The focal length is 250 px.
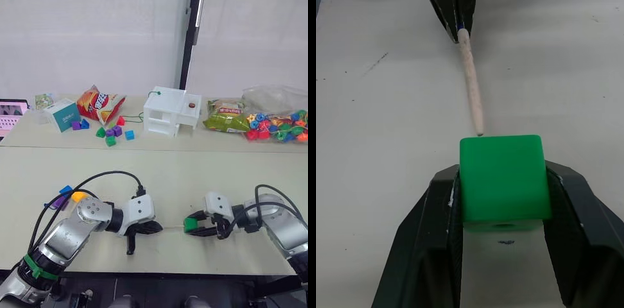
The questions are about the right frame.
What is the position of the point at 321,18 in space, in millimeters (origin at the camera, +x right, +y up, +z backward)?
(-90, 82, -152)

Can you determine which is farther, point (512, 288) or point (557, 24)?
point (557, 24)

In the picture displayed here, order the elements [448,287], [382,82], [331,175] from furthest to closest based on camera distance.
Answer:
[382,82]
[331,175]
[448,287]

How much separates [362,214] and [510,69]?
9.4 cm

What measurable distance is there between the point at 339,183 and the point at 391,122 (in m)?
0.03

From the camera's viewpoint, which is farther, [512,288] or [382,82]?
[382,82]

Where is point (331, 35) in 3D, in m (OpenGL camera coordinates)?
(-0.080, 0.068, -0.144)

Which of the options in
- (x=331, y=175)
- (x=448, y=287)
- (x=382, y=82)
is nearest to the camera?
(x=448, y=287)

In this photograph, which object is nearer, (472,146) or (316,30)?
(472,146)

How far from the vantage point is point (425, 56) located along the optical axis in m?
0.13

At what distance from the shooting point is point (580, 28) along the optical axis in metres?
0.14

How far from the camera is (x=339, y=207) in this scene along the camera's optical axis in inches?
3.94

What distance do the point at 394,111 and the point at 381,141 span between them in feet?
0.05

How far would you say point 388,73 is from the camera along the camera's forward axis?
12.9 cm

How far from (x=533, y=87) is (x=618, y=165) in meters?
0.05

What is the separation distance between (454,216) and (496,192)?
0.01 meters

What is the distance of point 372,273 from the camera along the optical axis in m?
0.09

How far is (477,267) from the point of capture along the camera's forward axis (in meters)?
0.09

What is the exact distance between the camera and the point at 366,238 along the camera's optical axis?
0.09m

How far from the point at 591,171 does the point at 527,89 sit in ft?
0.15

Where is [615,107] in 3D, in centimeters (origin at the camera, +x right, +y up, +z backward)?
(6.6, 2.1, -11.2)

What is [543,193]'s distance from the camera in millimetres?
75

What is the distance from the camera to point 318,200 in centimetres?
10.2
